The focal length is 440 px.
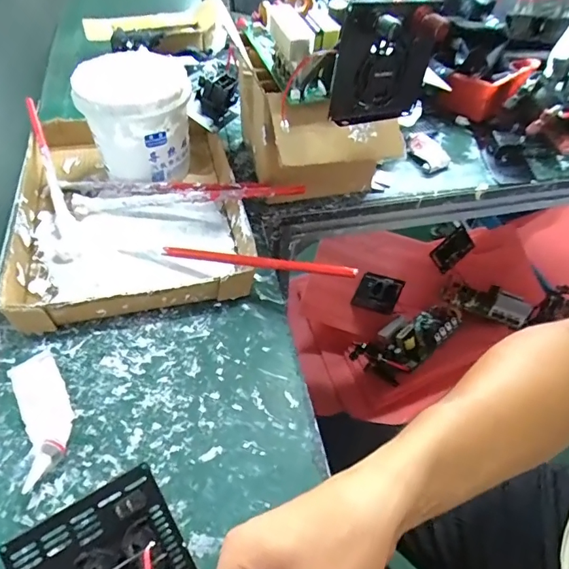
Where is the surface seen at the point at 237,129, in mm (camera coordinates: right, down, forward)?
(-70, -231, 652)

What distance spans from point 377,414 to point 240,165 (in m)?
0.549

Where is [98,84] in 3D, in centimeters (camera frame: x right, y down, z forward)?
(-20.2, -21.7, 47.5)

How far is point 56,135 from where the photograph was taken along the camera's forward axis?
0.594 m

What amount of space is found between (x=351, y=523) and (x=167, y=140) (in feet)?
1.461

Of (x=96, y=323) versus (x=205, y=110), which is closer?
(x=96, y=323)

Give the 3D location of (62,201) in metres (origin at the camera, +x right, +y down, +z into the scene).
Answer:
(-0.258, -0.097, 0.510)

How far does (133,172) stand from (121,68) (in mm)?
115

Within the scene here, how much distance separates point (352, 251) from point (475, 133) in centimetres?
43.3

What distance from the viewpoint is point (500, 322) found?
0.923 meters

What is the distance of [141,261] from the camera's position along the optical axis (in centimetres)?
47.0

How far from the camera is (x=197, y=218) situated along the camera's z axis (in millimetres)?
526

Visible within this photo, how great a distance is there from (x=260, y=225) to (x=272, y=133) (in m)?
0.117

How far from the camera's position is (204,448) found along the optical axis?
0.355 metres

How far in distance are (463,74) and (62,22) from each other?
30.37 inches

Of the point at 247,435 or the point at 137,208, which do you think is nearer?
the point at 247,435

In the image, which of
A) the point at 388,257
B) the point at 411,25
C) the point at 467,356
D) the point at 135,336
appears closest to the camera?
the point at 411,25

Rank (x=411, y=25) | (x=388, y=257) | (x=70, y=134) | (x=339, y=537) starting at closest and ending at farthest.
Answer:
1. (x=339, y=537)
2. (x=411, y=25)
3. (x=70, y=134)
4. (x=388, y=257)

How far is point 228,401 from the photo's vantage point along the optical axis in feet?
1.251

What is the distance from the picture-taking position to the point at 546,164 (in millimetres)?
598

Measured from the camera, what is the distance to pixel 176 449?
353 millimetres

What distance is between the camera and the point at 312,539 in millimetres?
210

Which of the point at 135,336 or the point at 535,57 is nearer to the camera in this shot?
the point at 135,336
